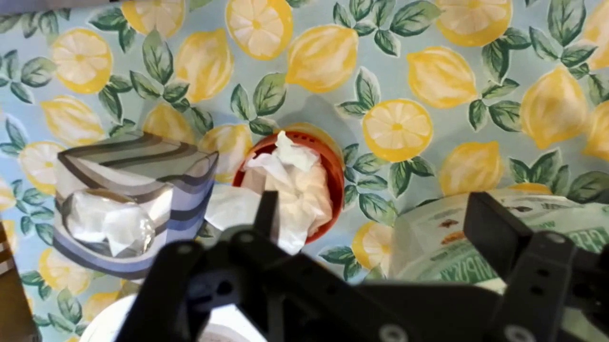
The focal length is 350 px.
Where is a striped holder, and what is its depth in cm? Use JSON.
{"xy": [151, 167], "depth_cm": 33.2}
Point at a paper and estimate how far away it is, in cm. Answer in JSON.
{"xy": [233, 202], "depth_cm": 35.8}
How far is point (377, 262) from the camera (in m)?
0.452
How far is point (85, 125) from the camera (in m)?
0.439
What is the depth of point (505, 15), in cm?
36.6
